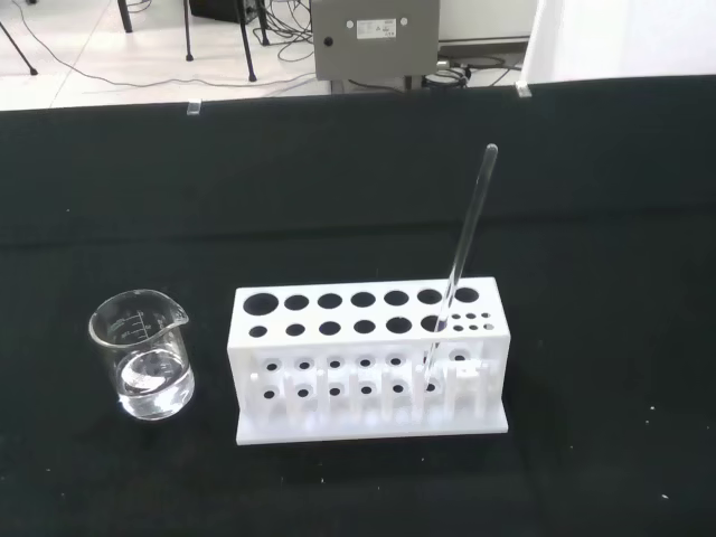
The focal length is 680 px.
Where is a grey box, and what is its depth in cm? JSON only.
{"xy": [384, 53], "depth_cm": 243.9}
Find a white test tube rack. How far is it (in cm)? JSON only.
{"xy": [327, 357], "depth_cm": 55.9}
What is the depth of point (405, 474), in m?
0.558
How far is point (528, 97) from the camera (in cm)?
103.6
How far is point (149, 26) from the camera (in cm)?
318.4
